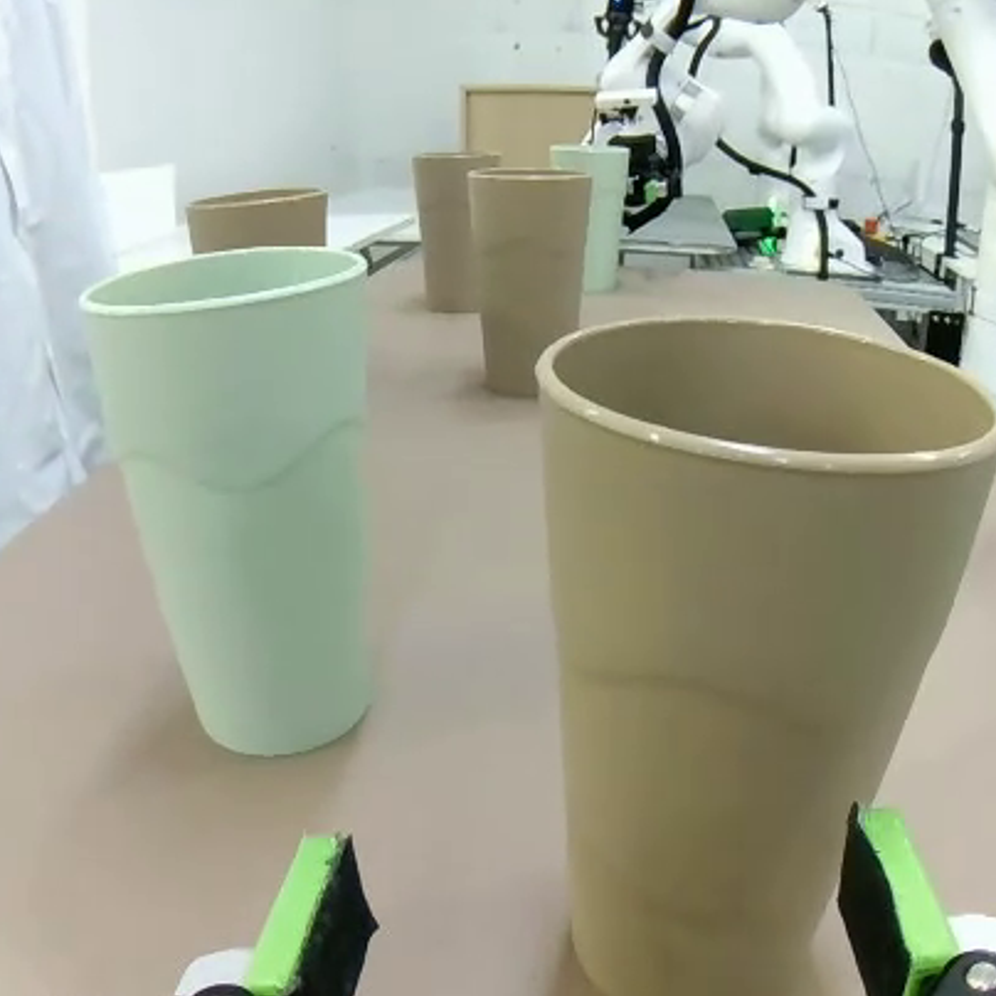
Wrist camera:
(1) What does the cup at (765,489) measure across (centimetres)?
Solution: 7.1
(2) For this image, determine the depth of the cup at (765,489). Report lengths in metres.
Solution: 0.124
